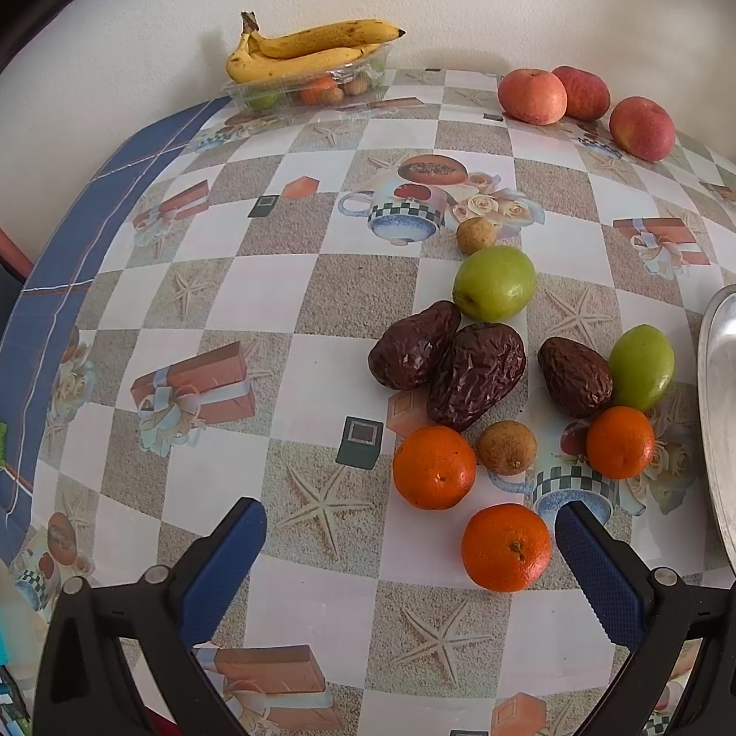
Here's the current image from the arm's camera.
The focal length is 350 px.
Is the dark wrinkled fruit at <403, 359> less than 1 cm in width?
no

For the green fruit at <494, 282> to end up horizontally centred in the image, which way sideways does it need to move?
left

